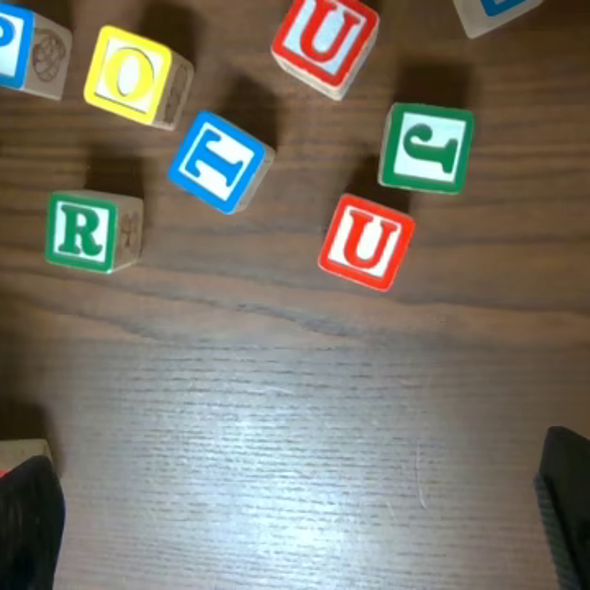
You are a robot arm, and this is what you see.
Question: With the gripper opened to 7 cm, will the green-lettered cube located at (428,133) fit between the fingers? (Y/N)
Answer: Y

